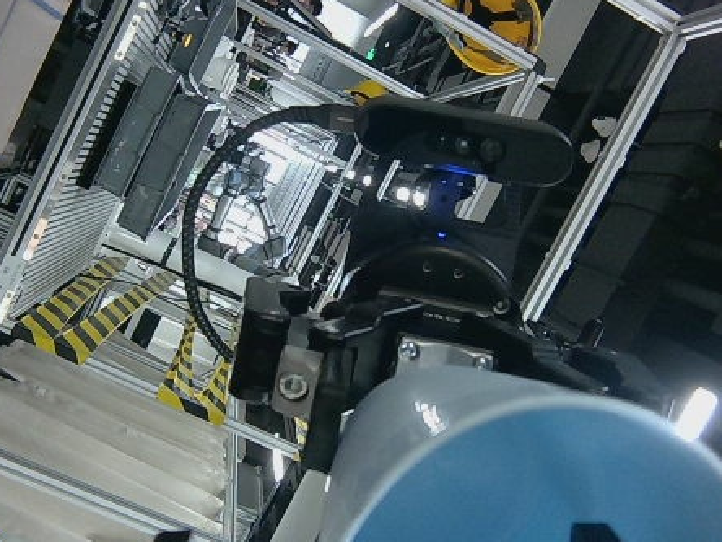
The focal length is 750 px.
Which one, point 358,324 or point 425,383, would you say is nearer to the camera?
point 425,383

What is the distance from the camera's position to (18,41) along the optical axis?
1.024 meters

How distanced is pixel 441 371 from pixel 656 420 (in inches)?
2.18

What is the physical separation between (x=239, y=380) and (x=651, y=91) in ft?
4.402

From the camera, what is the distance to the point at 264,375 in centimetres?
21.5

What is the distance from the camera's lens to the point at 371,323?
227 millimetres

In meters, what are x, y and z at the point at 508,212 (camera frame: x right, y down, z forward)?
(0.069, -0.027, 0.358)

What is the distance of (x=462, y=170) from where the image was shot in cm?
30.3

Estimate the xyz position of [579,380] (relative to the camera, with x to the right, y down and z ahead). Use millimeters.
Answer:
(64, 32, 224)

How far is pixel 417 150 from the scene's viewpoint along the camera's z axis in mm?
304

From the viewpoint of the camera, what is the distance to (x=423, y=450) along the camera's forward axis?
12.9 cm

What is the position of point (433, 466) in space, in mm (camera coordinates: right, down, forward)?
(16, 43, 164)

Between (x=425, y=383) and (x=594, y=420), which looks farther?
(x=425, y=383)

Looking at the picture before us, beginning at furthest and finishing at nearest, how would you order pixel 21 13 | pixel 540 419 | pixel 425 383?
1. pixel 21 13
2. pixel 425 383
3. pixel 540 419

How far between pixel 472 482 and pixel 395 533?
0.022 metres

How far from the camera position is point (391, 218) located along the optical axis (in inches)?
12.34

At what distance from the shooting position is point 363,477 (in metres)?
0.143

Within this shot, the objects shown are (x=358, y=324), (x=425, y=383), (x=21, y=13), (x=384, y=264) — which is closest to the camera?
(x=425, y=383)

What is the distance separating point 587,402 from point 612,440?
10 millimetres

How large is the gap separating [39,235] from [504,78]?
125.0cm

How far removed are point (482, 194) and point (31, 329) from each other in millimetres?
1803

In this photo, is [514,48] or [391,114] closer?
[391,114]

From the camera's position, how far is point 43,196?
1.736m
